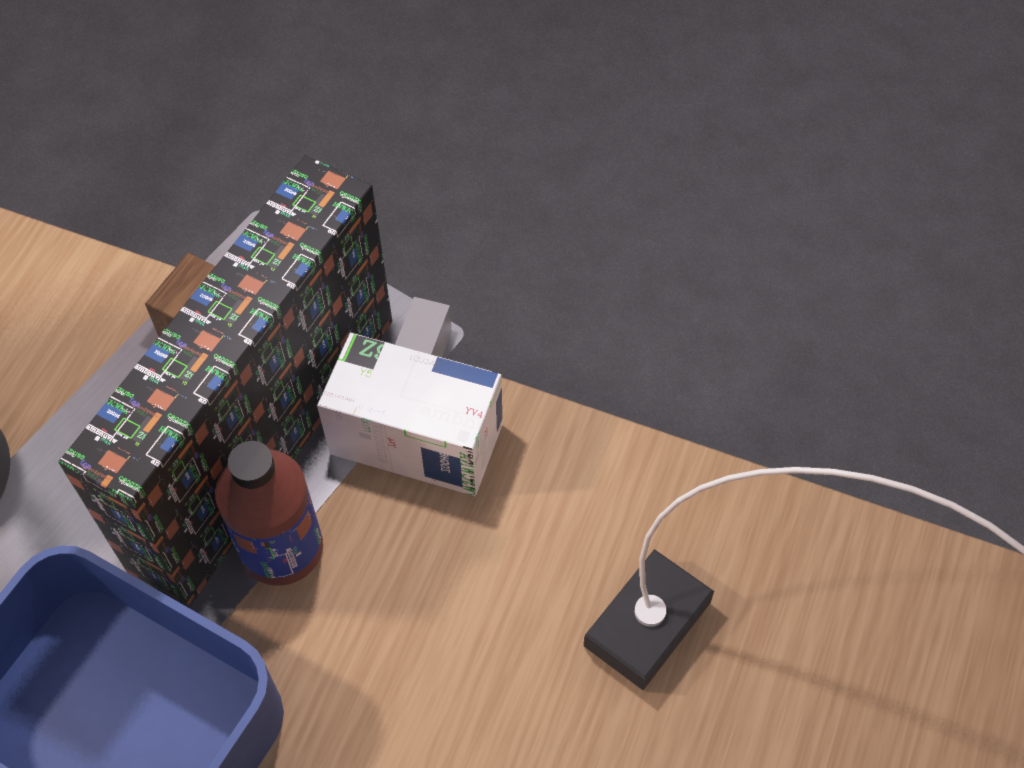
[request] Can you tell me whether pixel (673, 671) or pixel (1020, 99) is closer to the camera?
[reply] Pixel (673, 671) is closest.
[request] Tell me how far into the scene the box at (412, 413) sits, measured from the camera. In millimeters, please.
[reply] Estimated at 1041mm.
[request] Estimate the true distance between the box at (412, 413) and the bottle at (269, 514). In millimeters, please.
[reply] Roughly 137mm.
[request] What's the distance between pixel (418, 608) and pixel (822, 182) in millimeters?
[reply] About 1472mm, straight-line.
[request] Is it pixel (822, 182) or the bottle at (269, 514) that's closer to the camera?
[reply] The bottle at (269, 514) is in front.
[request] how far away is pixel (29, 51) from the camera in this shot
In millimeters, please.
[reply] 2469mm or so.
